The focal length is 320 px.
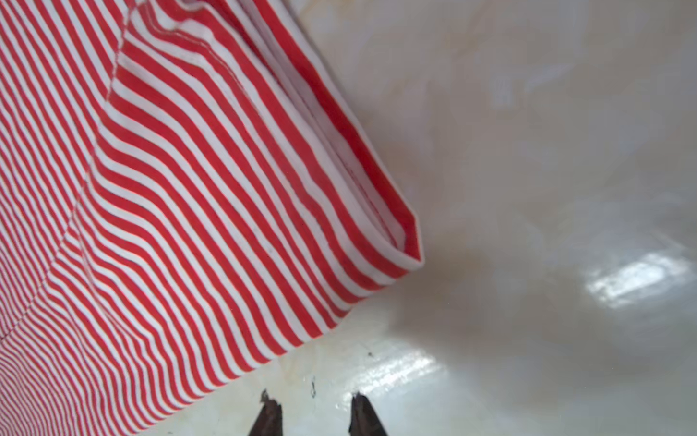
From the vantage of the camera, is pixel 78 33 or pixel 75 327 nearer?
pixel 78 33

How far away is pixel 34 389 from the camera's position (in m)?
0.22

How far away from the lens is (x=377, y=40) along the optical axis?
100mm

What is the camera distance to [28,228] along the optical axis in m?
0.18

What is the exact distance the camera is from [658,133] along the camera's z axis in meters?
0.08

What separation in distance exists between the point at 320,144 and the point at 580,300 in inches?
3.29

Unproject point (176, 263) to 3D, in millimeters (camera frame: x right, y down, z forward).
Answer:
(-76, 19, 134)

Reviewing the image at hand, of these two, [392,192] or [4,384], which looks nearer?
[392,192]

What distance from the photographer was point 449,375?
0.11 meters

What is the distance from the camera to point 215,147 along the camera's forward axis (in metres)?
0.11

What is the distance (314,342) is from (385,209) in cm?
5.9

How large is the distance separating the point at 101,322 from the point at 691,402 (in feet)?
0.79

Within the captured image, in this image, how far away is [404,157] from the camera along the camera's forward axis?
0.336ft

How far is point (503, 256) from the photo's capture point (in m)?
0.10

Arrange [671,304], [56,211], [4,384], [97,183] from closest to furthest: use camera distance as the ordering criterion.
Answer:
[671,304] < [97,183] < [56,211] < [4,384]

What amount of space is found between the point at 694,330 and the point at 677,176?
1.41 inches

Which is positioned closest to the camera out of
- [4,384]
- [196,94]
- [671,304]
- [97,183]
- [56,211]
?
[671,304]

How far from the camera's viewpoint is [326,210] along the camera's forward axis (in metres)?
0.10

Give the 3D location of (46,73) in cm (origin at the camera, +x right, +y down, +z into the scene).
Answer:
(-15.5, -7.0, 15.2)

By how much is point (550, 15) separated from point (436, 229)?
5.7 centimetres

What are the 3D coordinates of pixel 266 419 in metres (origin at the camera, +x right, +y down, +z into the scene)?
(-0.021, 0.048, 0.079)

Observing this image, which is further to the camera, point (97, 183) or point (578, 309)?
point (97, 183)

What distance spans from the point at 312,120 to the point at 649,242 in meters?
0.09
